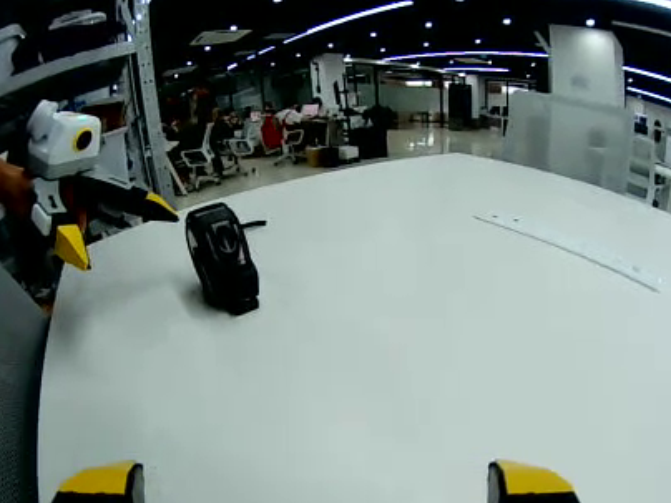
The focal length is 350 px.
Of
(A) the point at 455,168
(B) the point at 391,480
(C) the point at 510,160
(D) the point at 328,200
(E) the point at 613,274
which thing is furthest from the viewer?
(C) the point at 510,160

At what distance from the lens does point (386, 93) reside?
19.239 feet

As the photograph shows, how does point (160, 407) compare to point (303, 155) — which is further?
point (303, 155)

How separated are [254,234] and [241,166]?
498.1cm

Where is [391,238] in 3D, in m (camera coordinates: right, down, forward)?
(0.071, -0.018, 0.444)

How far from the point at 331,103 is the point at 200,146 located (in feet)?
8.836

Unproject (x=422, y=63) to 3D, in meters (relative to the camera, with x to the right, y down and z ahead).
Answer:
(1.650, -3.597, 5.850)

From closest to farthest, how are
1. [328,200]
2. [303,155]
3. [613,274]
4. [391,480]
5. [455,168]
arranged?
[391,480] → [613,274] → [328,200] → [455,168] → [303,155]

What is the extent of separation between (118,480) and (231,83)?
22.101ft

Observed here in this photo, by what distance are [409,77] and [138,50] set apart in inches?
233.05

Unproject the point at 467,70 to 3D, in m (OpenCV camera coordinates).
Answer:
(2.477, -3.490, 5.692)

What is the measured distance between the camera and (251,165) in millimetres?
5343

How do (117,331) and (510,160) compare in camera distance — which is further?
(510,160)

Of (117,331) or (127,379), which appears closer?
(127,379)

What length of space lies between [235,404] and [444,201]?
0.496 metres

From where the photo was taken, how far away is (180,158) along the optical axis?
13.777 ft

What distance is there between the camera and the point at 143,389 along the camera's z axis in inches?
8.41

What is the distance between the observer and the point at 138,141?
1419 mm

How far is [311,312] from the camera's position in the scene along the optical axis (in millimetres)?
298

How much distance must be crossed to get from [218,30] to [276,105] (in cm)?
188.5

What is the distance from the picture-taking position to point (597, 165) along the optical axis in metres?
0.866

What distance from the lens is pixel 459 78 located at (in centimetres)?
569.3

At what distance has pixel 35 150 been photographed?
24.8 cm
